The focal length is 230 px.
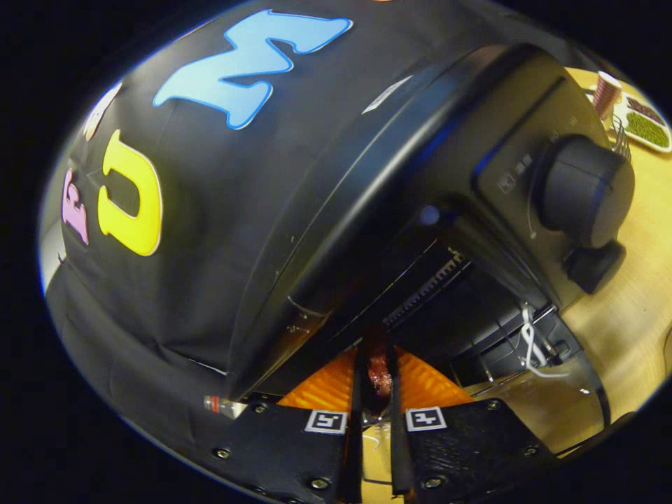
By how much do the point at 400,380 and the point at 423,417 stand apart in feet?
0.11

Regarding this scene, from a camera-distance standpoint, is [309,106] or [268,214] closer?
[309,106]

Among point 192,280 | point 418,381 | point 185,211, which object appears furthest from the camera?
point 192,280

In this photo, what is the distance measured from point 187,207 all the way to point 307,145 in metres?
0.26

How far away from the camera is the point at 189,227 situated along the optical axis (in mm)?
379

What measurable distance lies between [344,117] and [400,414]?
14.70 inches

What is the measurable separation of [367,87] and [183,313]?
67.2 cm

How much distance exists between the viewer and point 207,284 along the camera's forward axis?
0.45 meters

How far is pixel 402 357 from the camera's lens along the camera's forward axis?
0.11 metres

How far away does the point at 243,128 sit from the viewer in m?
0.29

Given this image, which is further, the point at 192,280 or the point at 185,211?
the point at 192,280

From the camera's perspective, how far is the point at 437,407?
6.1 centimetres

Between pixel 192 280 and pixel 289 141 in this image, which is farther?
pixel 192 280

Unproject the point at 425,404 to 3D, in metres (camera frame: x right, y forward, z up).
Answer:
(0.033, 0.064, -0.070)

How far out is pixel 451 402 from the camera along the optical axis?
2.42 inches

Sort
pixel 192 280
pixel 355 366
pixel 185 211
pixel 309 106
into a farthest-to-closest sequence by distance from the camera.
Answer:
1. pixel 192 280
2. pixel 185 211
3. pixel 309 106
4. pixel 355 366

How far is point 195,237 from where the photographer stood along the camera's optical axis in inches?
15.46

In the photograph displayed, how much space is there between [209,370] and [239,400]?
51.0 centimetres

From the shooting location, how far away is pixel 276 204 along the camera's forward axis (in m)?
0.37

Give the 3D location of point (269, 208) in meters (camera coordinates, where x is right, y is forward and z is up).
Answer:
(-0.117, 0.370, 0.084)

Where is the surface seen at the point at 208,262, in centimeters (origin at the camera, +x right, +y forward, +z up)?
(-27.4, 42.4, -2.2)

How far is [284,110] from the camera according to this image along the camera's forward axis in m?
0.28

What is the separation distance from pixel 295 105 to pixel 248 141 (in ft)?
0.32
